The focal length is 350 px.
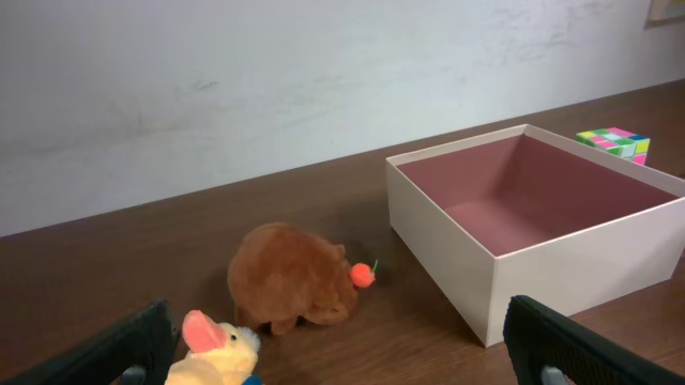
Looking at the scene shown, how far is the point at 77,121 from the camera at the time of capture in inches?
19.85

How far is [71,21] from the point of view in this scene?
1.491ft

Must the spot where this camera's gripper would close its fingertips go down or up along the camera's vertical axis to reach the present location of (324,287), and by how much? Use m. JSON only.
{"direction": "down", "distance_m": 0.043}

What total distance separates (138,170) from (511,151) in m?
0.555

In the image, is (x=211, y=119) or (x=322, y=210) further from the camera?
(x=211, y=119)

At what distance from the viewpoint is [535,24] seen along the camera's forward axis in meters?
0.637

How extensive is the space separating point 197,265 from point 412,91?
45.8cm

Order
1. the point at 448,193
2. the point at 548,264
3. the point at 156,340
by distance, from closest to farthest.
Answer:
1. the point at 156,340
2. the point at 548,264
3. the point at 448,193

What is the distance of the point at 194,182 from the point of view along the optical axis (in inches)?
23.21

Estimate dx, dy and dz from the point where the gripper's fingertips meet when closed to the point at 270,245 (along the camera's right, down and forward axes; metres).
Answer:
(-0.060, 0.009, 0.192)

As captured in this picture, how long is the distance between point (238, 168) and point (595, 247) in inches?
20.17

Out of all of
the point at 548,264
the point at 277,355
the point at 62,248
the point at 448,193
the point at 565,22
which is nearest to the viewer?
the point at 548,264

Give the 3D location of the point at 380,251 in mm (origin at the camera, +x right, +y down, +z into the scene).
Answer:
(41, 66, 394)

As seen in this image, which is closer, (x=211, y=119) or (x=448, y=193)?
(x=448, y=193)

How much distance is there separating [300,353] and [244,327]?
57 millimetres

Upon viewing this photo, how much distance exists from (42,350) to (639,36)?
1087mm

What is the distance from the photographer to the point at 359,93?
604 mm

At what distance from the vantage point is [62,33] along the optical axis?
0.457 meters

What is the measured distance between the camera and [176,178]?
0.579 m

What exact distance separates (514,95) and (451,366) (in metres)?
0.598

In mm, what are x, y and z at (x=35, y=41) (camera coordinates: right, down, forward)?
(-406, -201, 453)

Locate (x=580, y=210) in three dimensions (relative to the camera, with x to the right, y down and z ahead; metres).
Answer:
(0.260, 0.018, 0.379)

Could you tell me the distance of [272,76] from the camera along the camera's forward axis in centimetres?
55.2

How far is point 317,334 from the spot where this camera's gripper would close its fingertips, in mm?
231

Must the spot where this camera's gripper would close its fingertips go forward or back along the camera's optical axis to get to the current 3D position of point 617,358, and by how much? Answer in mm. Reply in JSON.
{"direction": "back", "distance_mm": 34}

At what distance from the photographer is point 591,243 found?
0.843 feet

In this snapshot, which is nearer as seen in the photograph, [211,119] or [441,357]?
[441,357]
